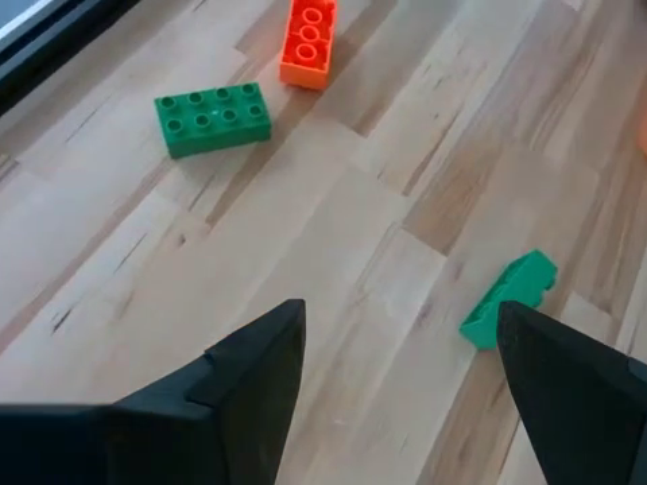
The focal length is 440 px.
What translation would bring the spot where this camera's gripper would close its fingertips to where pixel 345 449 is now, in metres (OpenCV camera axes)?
(-0.009, 0.097, 0.137)

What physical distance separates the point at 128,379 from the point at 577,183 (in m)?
0.334

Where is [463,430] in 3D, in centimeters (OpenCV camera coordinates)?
(8.4, 11.4, 25.5)

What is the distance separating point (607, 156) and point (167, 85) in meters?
0.338

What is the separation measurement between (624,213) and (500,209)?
10.8 cm

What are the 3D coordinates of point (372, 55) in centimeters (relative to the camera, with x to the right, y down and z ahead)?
(3.9, -14.4, 33.6)

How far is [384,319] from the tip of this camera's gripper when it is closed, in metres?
0.167

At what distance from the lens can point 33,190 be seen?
0.885 feet

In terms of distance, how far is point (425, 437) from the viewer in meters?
0.251

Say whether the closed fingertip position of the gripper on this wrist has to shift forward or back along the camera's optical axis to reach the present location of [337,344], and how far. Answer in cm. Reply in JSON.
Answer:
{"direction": "forward", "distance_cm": 15.5}

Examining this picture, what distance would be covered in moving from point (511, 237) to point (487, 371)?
9.6cm

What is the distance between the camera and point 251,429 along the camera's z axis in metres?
0.070

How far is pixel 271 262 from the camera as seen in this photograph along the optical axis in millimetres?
275

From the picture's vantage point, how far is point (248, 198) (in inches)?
11.25

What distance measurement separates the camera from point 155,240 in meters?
0.270

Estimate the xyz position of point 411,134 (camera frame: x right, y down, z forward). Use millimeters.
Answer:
(65, -80, 317)

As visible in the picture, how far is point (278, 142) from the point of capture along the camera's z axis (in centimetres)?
30.1

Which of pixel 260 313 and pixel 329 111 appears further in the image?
pixel 329 111

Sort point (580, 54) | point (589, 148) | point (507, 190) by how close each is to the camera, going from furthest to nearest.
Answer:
1. point (580, 54)
2. point (589, 148)
3. point (507, 190)

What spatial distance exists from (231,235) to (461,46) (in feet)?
0.801

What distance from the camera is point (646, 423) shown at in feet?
0.178

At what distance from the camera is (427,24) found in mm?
354

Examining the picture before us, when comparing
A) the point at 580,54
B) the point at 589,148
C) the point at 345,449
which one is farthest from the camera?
the point at 580,54

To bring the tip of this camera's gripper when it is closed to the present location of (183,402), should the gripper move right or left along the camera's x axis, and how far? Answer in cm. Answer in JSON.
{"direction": "left", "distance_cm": 4.0}

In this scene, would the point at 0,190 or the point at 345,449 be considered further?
the point at 0,190

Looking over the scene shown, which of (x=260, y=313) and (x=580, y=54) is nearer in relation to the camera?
(x=260, y=313)

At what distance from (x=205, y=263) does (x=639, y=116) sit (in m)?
0.376
